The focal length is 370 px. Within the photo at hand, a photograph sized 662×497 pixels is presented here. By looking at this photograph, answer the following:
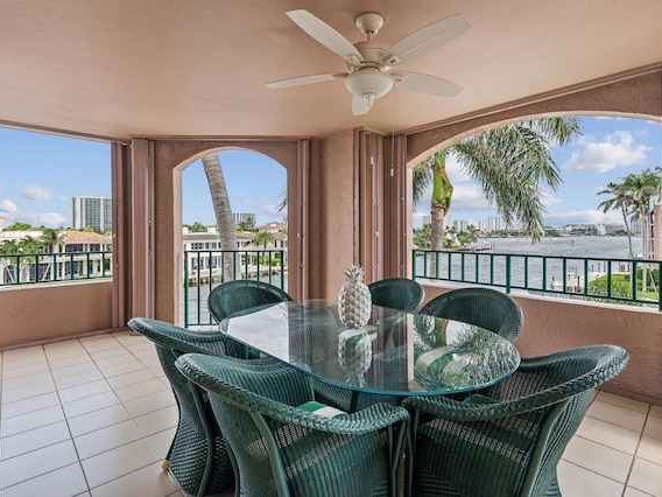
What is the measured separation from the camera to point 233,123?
396 centimetres

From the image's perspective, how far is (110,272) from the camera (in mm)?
4949

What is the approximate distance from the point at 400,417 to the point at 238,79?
2.64 metres

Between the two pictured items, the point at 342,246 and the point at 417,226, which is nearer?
the point at 342,246

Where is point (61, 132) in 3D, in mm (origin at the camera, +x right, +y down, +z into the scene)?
(-3063, -1319, 4298)

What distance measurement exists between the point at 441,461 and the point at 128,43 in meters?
2.79

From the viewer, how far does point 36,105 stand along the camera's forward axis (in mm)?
3467

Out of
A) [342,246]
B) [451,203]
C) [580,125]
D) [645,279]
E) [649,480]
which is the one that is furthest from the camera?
[451,203]

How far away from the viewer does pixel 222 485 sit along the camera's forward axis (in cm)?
177

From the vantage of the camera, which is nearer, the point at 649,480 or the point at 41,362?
the point at 649,480

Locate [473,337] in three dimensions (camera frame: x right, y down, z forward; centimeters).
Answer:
(76, 47, 194)

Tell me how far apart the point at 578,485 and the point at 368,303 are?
4.45ft

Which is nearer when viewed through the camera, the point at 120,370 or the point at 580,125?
the point at 120,370

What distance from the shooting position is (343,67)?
260cm

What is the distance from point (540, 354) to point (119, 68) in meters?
4.05

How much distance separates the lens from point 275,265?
544cm

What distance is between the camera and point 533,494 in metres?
1.20

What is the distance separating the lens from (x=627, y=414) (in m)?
2.46

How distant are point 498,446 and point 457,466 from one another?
18 cm

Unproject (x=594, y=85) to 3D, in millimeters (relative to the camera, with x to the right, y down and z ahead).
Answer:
(2040, -1255, 2783)

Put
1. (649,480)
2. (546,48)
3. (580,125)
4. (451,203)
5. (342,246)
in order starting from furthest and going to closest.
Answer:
(451,203)
(580,125)
(342,246)
(546,48)
(649,480)

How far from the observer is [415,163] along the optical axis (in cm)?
438

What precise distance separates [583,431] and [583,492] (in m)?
0.68
